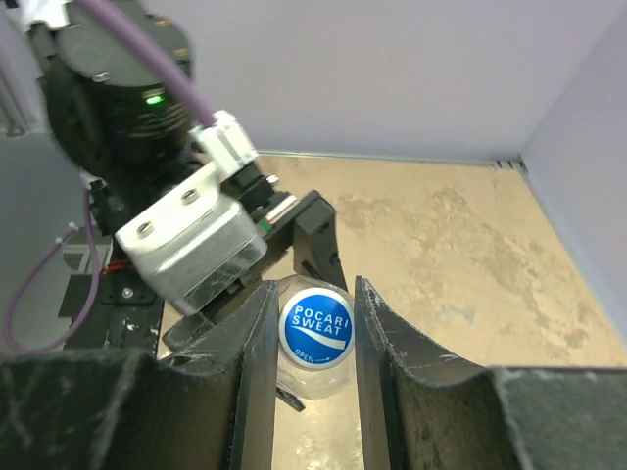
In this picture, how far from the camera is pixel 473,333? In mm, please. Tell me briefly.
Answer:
In camera coordinates, pixel 473,333 has a depth of 579 millimeters.
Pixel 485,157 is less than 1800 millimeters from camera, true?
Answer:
Yes.
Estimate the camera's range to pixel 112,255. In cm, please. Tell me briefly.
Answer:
The depth of pixel 112,255 is 55.6 centimeters.
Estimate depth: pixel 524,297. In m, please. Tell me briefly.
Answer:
Measured from the camera, pixel 524,297 is 0.637 meters away.
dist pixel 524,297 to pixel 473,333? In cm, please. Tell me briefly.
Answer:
Straight-line distance, pixel 524,297 to pixel 473,333: 13.1 centimeters.
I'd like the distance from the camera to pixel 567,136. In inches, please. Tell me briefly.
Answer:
From the lens, pixel 567,136 is about 30.1 inches away.
